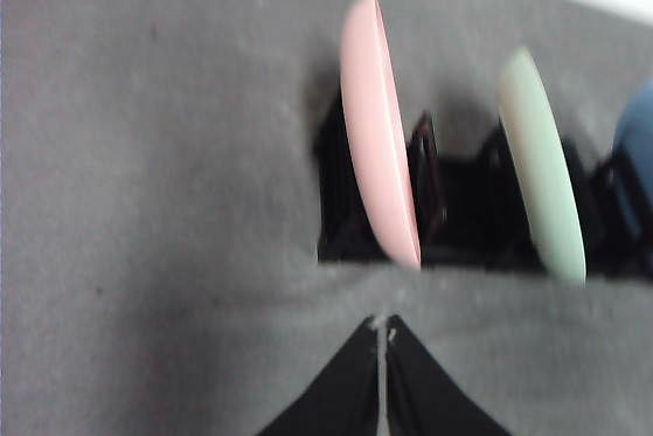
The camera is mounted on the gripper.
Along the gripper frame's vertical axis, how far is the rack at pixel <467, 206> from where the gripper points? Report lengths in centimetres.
10.3 cm down.

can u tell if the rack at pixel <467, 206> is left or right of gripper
Right.

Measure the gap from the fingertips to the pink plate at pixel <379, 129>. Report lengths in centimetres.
18.9 cm.

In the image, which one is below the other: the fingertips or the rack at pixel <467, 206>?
The fingertips.

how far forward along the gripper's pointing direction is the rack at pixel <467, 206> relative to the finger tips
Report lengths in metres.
0.362 m.

